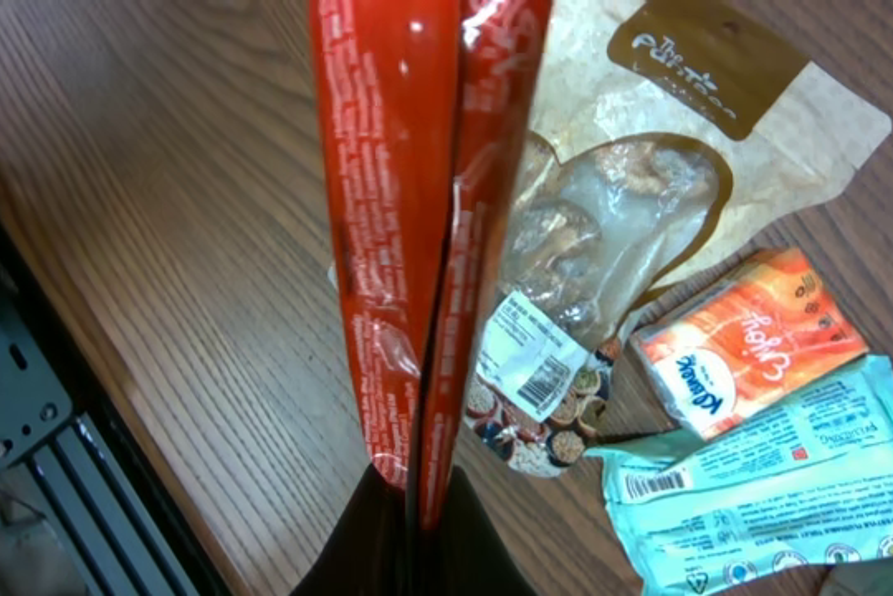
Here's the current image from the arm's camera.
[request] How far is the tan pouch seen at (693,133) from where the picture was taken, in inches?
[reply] About 8.7 inches from the camera.
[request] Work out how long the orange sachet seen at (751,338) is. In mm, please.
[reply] close to 79 millimetres
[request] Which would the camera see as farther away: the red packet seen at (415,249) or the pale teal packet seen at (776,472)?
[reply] The pale teal packet is farther.
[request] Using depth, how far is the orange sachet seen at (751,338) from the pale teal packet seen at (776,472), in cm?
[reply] roughly 5.8 centimetres
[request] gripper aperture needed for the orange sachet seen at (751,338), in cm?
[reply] 5.1 centimetres wide.
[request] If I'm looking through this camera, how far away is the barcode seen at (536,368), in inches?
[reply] Looks like 9.2 inches.
